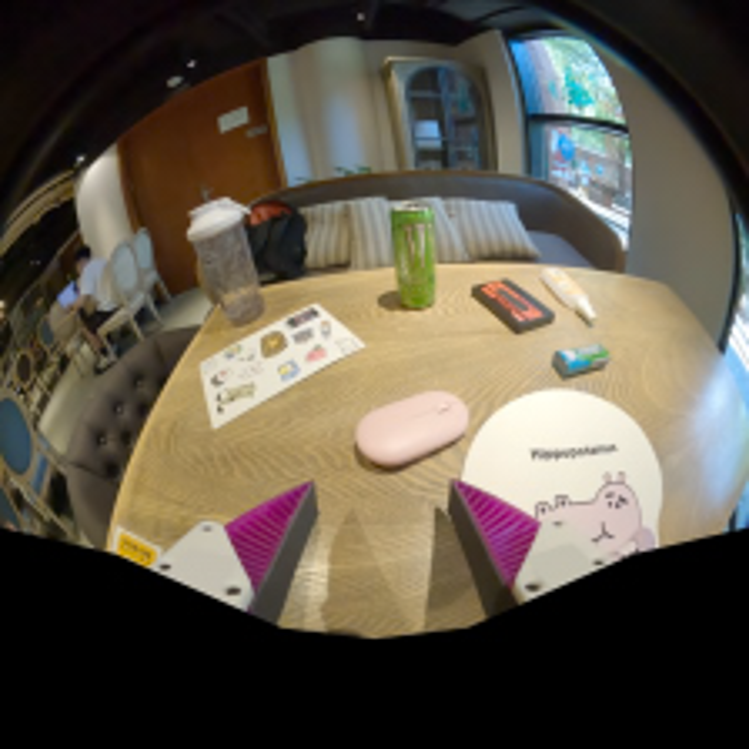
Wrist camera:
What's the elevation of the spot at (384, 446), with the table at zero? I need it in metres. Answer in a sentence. The spot at (384, 446) is 0.024 metres above the table.
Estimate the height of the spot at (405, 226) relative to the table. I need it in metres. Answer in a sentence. The spot at (405, 226) is 0.123 metres above the table.
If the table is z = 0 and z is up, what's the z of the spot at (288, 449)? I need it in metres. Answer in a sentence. Measured up from the table, the spot at (288, 449) is at 0.000 metres.
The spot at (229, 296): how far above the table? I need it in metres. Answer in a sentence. The spot at (229, 296) is 0.058 metres above the table.
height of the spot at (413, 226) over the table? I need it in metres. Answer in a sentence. Relative to the table, the height of the spot at (413, 226) is 0.123 metres.
